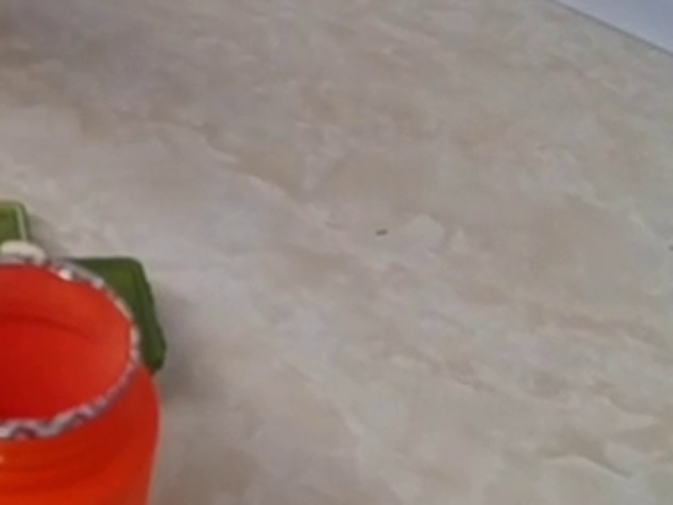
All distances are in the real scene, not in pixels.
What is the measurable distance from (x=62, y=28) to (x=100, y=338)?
0.278m

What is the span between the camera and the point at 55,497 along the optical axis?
0.599 feet

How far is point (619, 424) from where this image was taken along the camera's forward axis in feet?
1.145

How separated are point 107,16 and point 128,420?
0.303 metres

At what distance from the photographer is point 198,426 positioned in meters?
0.313

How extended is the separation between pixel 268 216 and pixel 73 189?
66 millimetres

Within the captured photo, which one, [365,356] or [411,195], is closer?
[365,356]

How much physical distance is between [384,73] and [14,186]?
16.7 cm

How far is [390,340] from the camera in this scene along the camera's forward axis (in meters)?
0.355

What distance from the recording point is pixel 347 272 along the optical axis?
0.374 metres

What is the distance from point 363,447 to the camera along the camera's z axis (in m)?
0.321

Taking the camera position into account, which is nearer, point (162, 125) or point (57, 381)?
point (57, 381)

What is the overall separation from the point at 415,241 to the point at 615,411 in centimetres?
8.9

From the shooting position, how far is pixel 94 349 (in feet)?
0.651

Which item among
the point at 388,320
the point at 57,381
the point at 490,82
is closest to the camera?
the point at 57,381

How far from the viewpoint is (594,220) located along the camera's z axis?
424mm

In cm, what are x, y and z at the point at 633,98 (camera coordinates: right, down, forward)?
(12.9, -6.7, 49.8)

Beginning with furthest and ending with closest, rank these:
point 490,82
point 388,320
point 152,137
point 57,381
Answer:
point 490,82 > point 152,137 > point 388,320 > point 57,381

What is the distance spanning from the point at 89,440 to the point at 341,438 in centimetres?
14.7

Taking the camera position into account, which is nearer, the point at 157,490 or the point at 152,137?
the point at 157,490

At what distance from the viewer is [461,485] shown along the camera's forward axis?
12.53 inches

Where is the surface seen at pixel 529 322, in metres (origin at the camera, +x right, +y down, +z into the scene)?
(0.063, 0.023, 0.375)

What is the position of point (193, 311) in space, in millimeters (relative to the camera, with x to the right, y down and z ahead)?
(-43, 18, 346)
